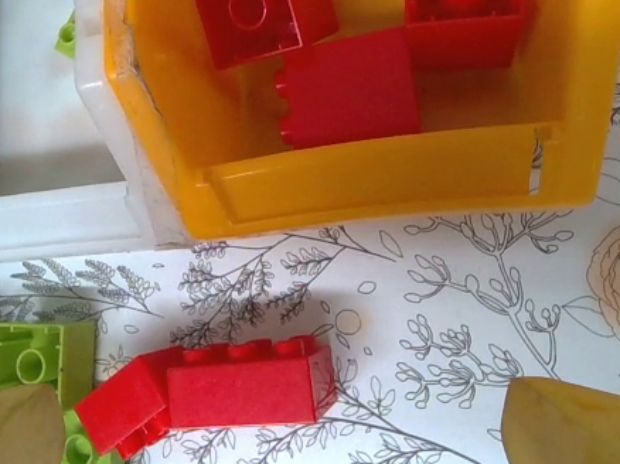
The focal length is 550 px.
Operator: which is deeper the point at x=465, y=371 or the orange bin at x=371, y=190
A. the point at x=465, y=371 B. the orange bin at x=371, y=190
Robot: A.
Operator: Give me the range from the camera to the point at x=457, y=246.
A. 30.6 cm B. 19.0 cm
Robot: B.
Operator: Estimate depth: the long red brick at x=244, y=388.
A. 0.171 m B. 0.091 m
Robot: A.
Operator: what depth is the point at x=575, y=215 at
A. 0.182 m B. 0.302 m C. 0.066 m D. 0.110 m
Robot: A.
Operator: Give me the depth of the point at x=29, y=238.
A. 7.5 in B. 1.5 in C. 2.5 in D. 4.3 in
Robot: A.
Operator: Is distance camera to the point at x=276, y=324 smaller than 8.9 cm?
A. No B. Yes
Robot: A.
